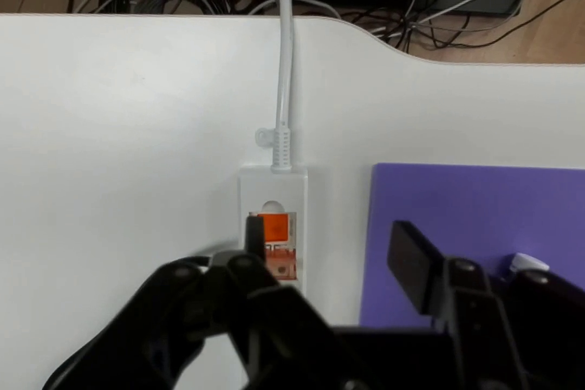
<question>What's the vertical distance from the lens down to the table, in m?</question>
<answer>0.300 m</answer>
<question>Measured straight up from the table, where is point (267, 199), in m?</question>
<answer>0.040 m</answer>
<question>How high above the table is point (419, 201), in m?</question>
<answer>0.000 m</answer>
